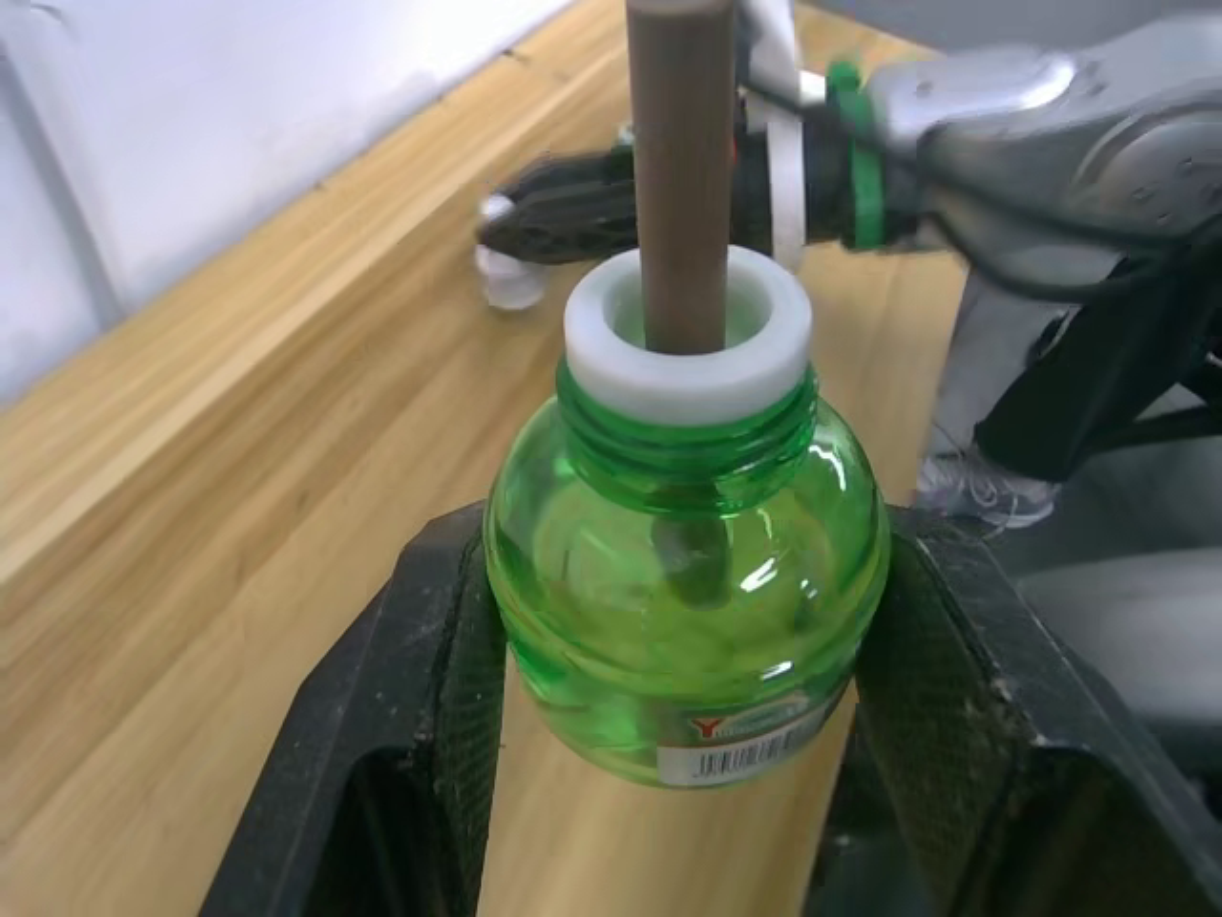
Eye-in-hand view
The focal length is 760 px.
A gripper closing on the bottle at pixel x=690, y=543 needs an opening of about 4.0 centimetres.
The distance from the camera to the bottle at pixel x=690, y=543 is 6.7 centimetres.
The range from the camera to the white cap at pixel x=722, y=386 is 5.9 centimetres.
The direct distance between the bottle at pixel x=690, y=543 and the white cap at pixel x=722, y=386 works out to 1.6 centimetres.
